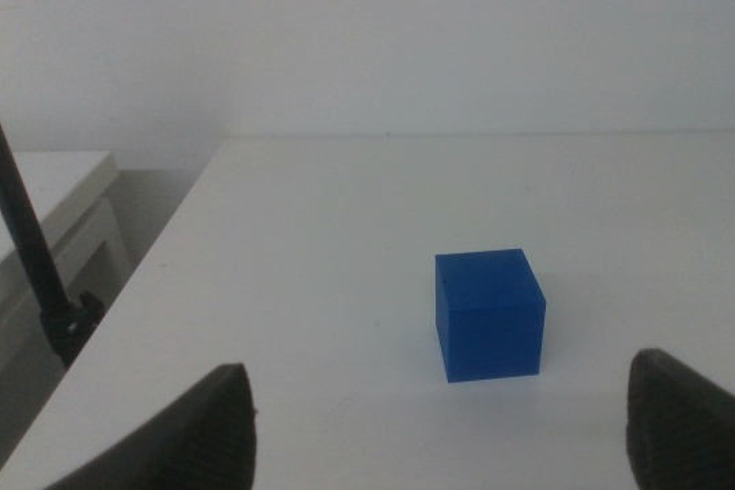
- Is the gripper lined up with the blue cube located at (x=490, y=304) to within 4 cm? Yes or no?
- no
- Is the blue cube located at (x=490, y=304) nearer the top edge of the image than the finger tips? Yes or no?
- yes
